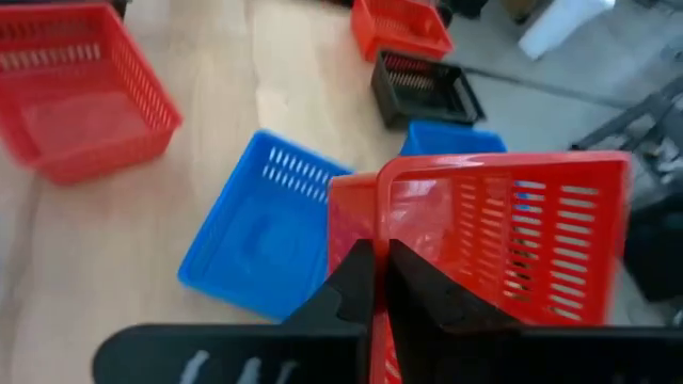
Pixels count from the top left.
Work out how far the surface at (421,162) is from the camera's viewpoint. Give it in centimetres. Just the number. 10.1
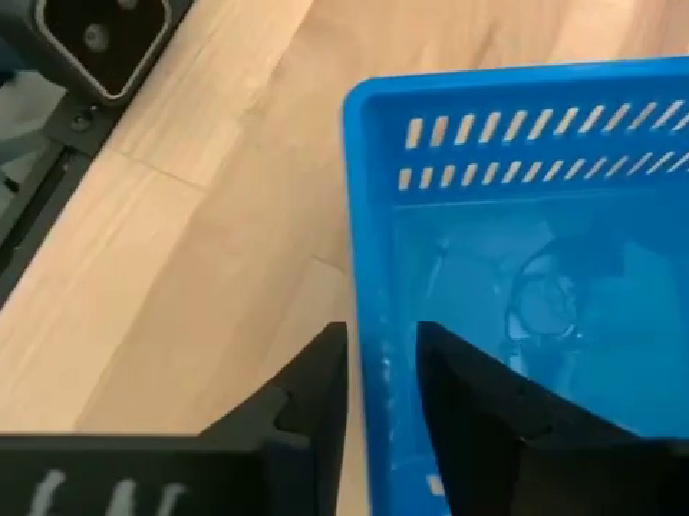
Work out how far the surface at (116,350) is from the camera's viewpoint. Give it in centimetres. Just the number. 15.4
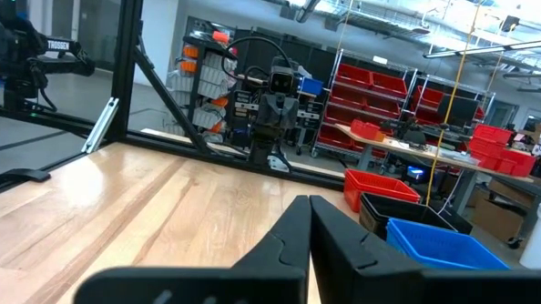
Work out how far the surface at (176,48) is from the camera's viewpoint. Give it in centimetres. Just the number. 480.4
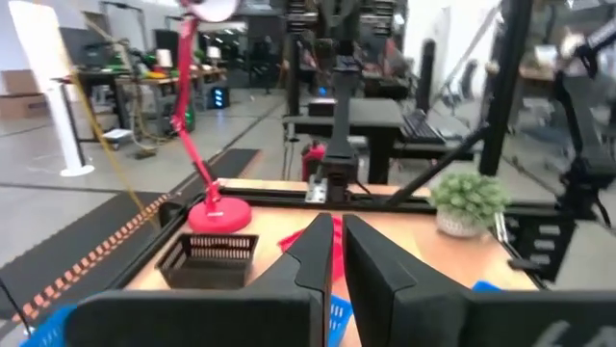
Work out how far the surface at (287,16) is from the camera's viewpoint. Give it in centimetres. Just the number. 52.4
